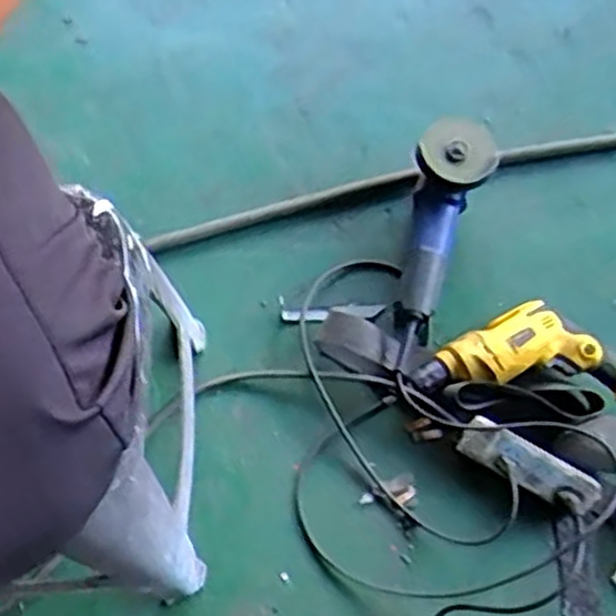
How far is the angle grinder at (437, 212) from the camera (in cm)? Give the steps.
Endpoints: (483, 125), (402, 308)
Actual size ≈ 27.5 cm
Size in pixels = √((483 − 402)² + (308 − 125)²) = 200 px
Focal length ≈ 820 px
Distance from the camera = focal length × actual size ÷ size in pixels = 820 × 27.5 ÷ 200 = 112.8 cm
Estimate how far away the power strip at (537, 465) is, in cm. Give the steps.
Endpoints: (464, 430), (595, 505)
Actual size ≈ 18.9 cm
Size in pixels = √((595 − 464)² + (505 − 430)²) = 151 px
Distance from the camera = focal length × actual size ÷ size in pixels = 820 × 18.9 ÷ 151 = 102.6 cm
